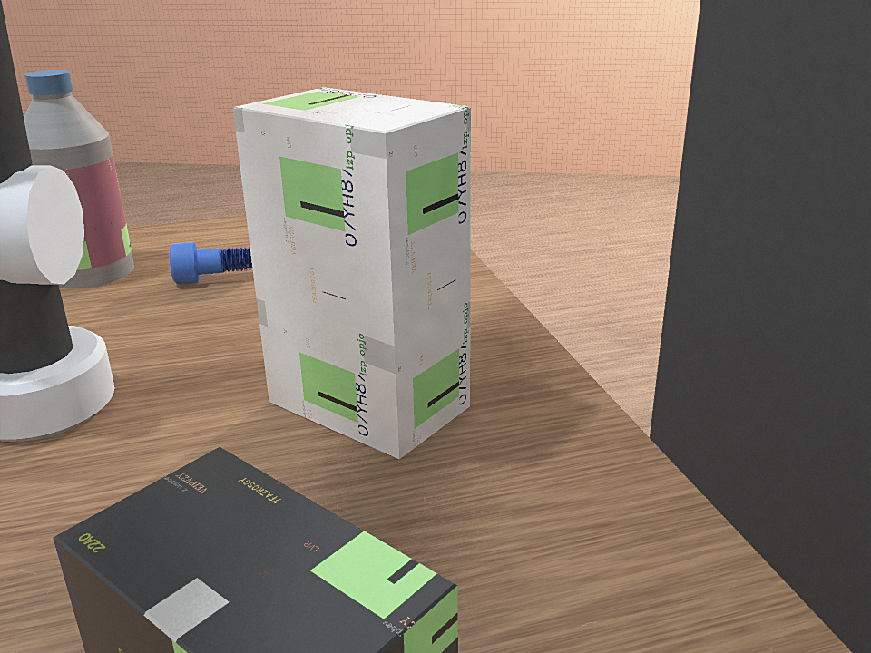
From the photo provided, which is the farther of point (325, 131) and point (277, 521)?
point (325, 131)

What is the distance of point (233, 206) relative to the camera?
2.815 m

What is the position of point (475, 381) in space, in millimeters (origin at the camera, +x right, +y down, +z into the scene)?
(24, 33, 498)

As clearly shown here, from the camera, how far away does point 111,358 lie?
531mm

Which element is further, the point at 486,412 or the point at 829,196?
the point at 829,196

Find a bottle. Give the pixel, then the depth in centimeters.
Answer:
[87,168], 60.5 centimeters

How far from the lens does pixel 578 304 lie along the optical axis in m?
2.053

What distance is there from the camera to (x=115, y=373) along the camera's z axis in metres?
0.514

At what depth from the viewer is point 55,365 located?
0.451 meters

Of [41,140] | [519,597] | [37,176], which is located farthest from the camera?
[41,140]

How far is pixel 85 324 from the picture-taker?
0.578 meters

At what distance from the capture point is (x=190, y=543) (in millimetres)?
255

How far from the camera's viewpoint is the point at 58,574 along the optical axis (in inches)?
13.97

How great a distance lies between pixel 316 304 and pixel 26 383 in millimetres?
161

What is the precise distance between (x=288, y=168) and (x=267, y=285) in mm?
72

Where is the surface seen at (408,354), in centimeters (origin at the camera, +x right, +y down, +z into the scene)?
(-1.3, 1.4, 40.8)

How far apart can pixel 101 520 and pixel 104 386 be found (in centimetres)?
22.2

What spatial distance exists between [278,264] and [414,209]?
8.8 cm
